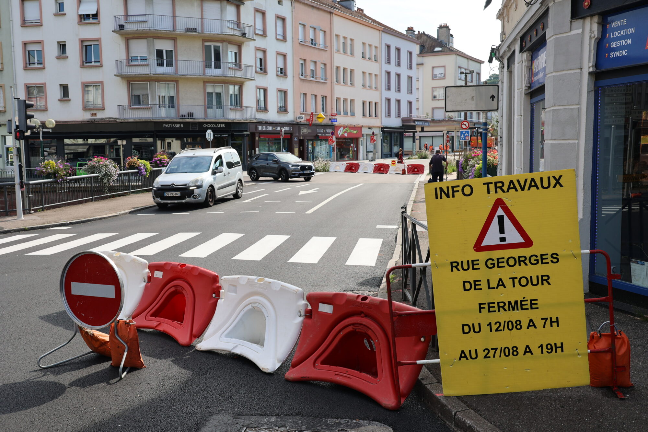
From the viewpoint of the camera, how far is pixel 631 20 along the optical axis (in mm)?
6230

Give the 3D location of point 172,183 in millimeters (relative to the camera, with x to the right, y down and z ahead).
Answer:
(-5055, -1090, 19594)

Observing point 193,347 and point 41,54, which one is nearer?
point 193,347

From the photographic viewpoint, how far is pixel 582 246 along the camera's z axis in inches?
273

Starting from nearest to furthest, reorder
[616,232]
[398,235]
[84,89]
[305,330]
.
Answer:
[305,330] < [616,232] < [398,235] < [84,89]

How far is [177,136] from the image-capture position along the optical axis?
139 ft

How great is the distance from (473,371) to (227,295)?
272 centimetres

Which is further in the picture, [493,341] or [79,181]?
[79,181]

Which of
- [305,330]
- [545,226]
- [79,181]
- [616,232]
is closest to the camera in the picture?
[545,226]

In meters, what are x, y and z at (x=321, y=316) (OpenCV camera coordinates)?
(-0.02, 0.88, 5.14)

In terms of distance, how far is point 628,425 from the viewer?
3844 millimetres

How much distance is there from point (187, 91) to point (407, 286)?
3819 centimetres

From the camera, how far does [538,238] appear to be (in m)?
4.13

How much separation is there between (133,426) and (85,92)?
1680 inches

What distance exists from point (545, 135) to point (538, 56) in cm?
248

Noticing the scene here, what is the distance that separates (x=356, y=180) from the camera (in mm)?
33406

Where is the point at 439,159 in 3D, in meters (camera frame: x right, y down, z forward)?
(5.15, -2.50, 26.22)

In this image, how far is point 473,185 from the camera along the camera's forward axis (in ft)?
13.7

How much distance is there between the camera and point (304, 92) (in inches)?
2052

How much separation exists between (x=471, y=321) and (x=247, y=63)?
4340cm

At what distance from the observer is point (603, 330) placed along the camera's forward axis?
17.9ft

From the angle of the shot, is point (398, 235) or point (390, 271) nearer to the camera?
point (390, 271)

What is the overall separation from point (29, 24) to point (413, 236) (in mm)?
44406
